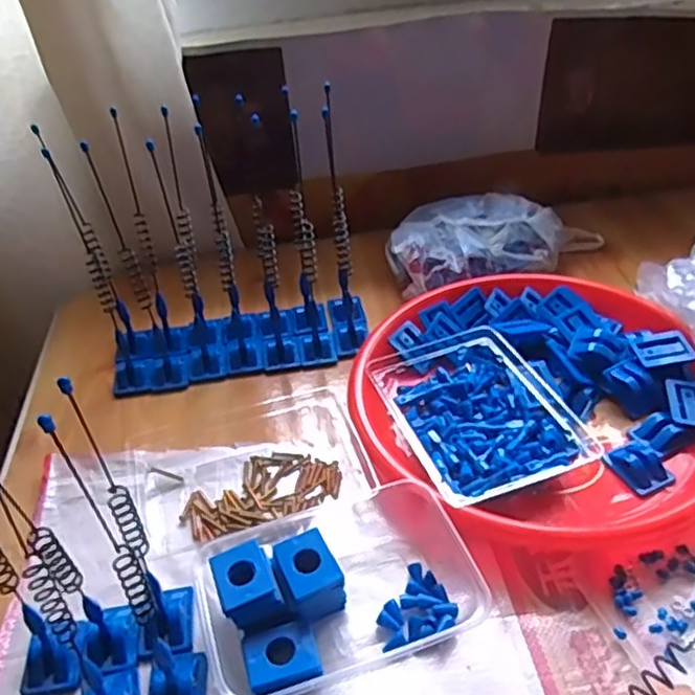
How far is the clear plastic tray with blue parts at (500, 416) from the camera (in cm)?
54.8
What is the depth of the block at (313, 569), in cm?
44.0
